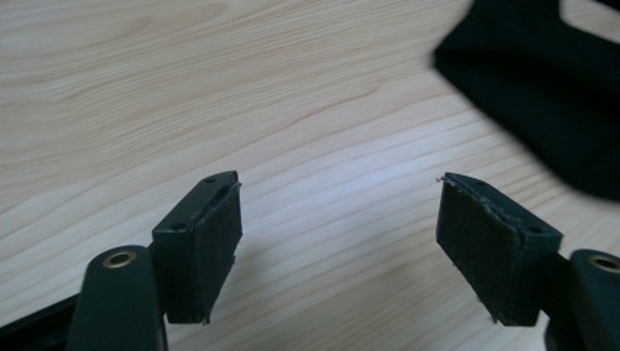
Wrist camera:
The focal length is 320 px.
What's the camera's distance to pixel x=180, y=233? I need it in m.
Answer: Estimated at 0.065 m.
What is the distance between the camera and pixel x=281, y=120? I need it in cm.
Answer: Roughly 14.5 cm.
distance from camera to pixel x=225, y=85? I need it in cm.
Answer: Estimated at 15.4 cm.
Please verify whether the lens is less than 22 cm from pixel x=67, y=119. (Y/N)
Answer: Y
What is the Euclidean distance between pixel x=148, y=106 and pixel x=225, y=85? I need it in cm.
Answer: Just about 3.6 cm.
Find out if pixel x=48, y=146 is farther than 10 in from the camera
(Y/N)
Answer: N
